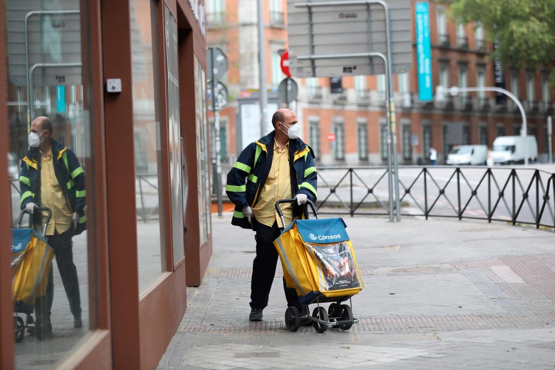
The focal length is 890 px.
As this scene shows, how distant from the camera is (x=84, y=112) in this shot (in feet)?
15.4

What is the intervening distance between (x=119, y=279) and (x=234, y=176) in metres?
2.37

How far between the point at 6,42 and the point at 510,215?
46.3 feet

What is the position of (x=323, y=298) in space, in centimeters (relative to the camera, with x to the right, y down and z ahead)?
(35, 86, 677)

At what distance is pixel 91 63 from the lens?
4771mm

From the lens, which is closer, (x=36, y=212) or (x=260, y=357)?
(x=36, y=212)

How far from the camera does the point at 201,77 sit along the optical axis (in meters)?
10.8

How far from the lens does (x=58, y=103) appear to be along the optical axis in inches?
175

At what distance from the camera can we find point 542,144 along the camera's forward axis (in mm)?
79437

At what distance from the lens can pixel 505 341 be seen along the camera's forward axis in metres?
6.29

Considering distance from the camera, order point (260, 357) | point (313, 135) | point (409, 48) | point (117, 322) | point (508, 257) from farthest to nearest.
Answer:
point (313, 135), point (409, 48), point (508, 257), point (260, 357), point (117, 322)

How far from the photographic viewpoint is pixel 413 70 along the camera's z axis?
218ft

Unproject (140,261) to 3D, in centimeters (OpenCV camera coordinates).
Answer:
(-84, 47, 546)

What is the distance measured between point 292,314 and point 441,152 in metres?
64.9

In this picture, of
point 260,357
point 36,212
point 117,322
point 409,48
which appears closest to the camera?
point 36,212

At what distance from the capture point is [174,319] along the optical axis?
6.84 m

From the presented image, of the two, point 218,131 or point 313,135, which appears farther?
point 313,135

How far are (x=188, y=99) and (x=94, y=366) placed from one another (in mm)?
5457

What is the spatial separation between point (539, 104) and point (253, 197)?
246ft

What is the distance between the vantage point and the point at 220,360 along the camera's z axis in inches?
233

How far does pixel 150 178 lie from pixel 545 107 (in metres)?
77.5

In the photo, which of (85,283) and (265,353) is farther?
(265,353)

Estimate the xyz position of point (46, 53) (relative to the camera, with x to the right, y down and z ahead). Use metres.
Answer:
(-1.13, -0.64, 4.35)
